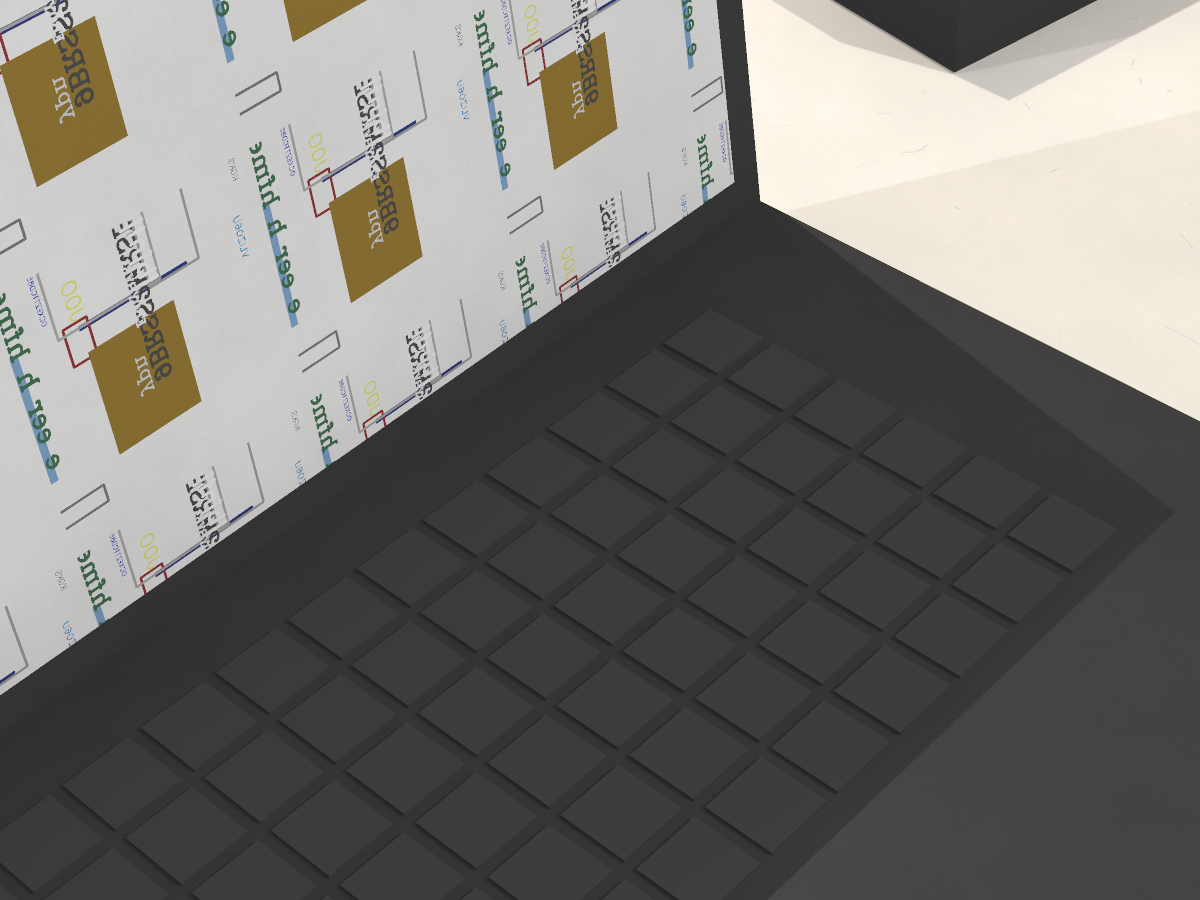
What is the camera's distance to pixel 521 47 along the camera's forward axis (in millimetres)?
502

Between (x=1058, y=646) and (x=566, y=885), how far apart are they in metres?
0.112

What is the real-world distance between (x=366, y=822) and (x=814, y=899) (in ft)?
0.275

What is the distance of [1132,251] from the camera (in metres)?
0.581

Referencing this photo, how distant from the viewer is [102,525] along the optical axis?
46.3cm

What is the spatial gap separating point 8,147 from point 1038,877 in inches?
8.80

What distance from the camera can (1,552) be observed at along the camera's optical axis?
1.467ft

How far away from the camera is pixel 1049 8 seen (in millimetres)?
651

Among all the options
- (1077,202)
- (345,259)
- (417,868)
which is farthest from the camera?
(1077,202)

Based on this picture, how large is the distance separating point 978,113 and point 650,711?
23.4 cm

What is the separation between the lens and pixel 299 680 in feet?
1.541

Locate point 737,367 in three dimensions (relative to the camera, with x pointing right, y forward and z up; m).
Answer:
(0.031, 0.536, 0.019)

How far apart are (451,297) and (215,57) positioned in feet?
0.298

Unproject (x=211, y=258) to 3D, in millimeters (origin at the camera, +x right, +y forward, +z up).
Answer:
(-75, 459, 37)

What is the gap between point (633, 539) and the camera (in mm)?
497

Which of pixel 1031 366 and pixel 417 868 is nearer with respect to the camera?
pixel 417 868

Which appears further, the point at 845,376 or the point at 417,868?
the point at 845,376

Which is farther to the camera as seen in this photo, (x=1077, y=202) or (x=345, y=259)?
(x=1077, y=202)

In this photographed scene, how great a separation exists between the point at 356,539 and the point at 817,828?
12.1cm

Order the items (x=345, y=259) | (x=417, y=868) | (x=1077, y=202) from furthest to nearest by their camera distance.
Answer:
(x=1077, y=202) > (x=345, y=259) > (x=417, y=868)

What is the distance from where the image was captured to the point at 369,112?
0.476 m

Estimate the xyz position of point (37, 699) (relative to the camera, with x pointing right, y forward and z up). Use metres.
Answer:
(-0.110, 0.468, -0.049)

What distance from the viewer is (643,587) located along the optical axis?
48.5 centimetres
